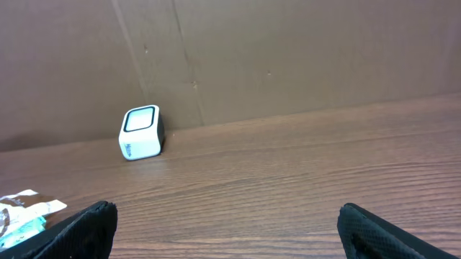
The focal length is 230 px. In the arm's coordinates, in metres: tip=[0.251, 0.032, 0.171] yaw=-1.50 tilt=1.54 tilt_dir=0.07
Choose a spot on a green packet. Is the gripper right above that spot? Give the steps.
Green packet: pixel (32, 227)
Where the gripper would land: below the image
Error right in the image ≈ -0.318 m
Error up in the image ≈ 0.168 m
Image right, in the arm's axes = (cos(yaw), sin(yaw)) = (cos(-1.50), sin(-1.50)) = (0.071, -0.997)
Image up, in the arm's axes = (-sin(yaw), cos(yaw)) = (0.997, 0.071)
Move = error right × image right + error up × image up = -0.318 × (0.071, -0.997) + 0.168 × (0.997, 0.071) = (0.145, 0.329) m
New position = tip + move = (0.251, 0.032) + (0.145, 0.329) = (0.396, 0.361) m
Distance to move = √(0.145² + 0.329²) = 0.360 m
Lined up (within 0.02 m)? 0.360 ≥ 0.02, so no
